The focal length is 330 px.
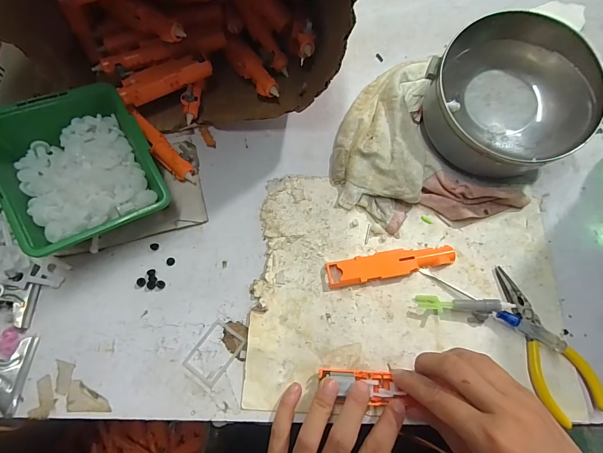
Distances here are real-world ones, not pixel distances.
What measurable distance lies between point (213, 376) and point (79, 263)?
15.6cm

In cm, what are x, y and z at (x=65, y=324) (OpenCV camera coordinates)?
(-19.8, 8.2, 27.5)

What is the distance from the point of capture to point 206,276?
0.293 m

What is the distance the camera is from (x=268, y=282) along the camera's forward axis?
0.291 metres

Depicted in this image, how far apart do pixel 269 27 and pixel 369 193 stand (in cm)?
19.6

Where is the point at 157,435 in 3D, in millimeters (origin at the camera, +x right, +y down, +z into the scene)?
(-297, 432, 675)

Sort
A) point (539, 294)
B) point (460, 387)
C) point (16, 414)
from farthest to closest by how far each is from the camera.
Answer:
point (539, 294) → point (16, 414) → point (460, 387)

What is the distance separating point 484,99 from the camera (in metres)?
0.321

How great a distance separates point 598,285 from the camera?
303mm

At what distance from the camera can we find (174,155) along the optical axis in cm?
31.4

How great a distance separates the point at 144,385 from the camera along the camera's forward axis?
26.3 centimetres

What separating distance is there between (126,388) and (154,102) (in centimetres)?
26.3

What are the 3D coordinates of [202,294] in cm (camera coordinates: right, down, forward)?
(-8.7, 6.0, 28.7)

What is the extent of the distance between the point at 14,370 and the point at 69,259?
91mm

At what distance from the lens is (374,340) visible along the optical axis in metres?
0.280

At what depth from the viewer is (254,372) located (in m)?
0.267

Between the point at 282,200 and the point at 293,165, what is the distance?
0.040m

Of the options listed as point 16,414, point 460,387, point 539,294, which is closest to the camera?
point 460,387

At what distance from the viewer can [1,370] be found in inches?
9.92

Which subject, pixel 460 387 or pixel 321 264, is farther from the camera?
pixel 321 264

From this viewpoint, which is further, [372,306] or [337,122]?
[337,122]
